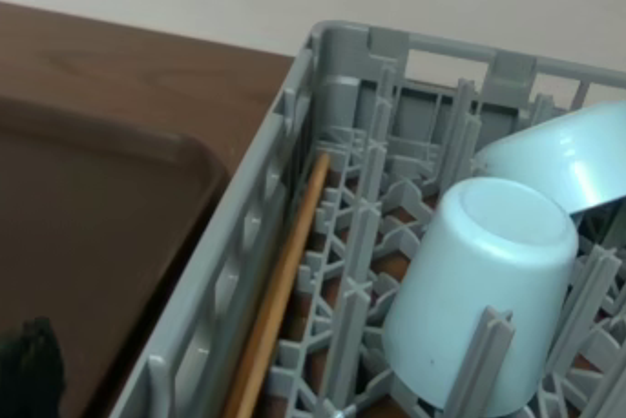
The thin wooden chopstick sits 19.3 cm from the gripper's fingertips.
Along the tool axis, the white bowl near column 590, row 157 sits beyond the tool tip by 19.9 cm.
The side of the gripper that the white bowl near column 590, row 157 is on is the right.
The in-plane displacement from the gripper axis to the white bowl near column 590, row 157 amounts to 12.7 cm right and 5.7 cm down.
